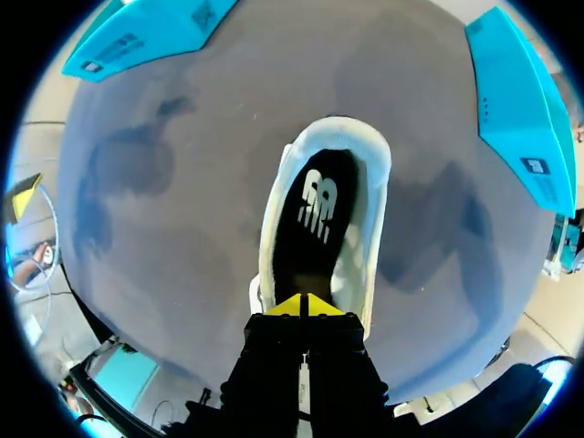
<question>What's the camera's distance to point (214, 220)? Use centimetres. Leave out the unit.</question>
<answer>19.8</answer>
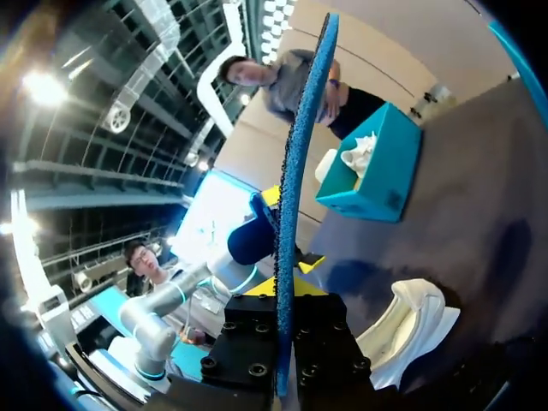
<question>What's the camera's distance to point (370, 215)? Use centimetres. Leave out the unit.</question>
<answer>47.0</answer>
